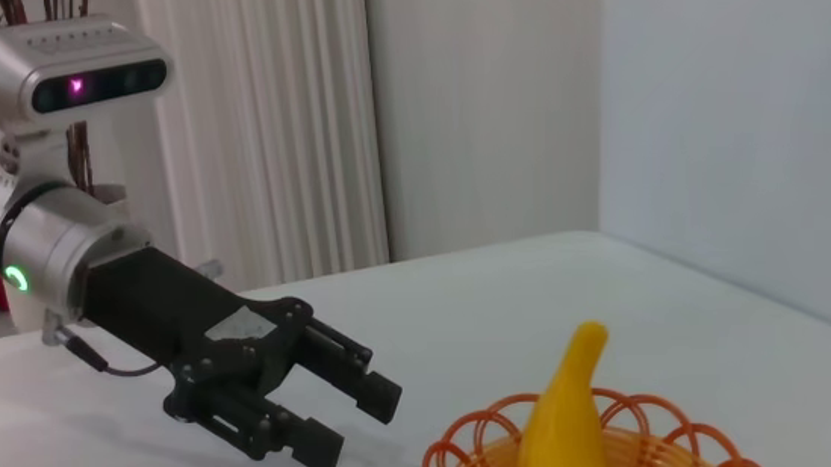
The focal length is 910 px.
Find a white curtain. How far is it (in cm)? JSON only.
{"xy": [248, 106], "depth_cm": 183.3}
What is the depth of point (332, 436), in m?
0.371
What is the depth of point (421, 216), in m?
1.845
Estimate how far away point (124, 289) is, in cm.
41.3
